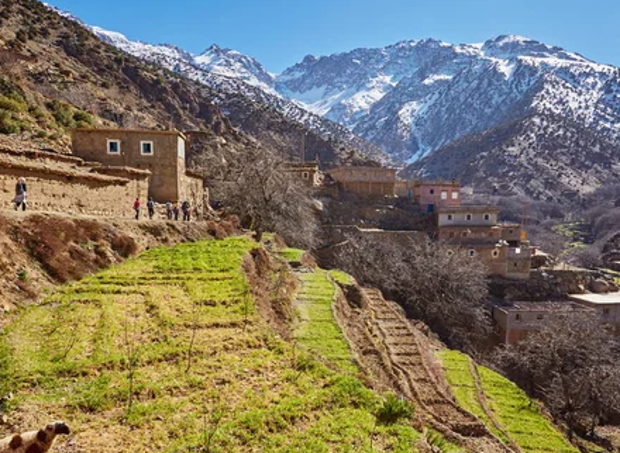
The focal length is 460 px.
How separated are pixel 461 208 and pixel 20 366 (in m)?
40.3

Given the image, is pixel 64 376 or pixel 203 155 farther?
pixel 203 155

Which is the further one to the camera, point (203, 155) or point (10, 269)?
point (203, 155)

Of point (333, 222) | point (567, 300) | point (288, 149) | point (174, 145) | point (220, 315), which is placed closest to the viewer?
point (220, 315)

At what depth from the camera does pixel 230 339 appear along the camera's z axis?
31.1 feet

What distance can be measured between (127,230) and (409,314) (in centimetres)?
1690

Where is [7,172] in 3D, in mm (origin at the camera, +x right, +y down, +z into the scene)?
(-8709, -1540, 14021)

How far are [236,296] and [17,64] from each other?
45.3 metres

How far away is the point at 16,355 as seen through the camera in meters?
7.89

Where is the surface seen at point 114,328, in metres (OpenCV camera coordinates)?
(-3.92, 2.08, 9.49)

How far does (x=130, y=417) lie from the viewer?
6.48m

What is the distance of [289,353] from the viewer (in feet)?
30.2

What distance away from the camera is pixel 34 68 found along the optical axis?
48.6 meters

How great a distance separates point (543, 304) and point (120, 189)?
2877 cm

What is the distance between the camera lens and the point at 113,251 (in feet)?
50.3

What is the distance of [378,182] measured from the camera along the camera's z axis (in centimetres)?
5160

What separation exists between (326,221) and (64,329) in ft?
111

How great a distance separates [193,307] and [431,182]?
43656 mm

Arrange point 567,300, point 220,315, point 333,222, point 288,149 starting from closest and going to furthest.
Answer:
point 220,315 → point 567,300 → point 333,222 → point 288,149

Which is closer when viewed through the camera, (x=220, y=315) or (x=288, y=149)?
(x=220, y=315)

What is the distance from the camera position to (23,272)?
1117 centimetres

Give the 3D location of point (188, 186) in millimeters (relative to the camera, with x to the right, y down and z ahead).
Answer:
(-6994, -2279, 27335)

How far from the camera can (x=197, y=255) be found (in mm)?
15837
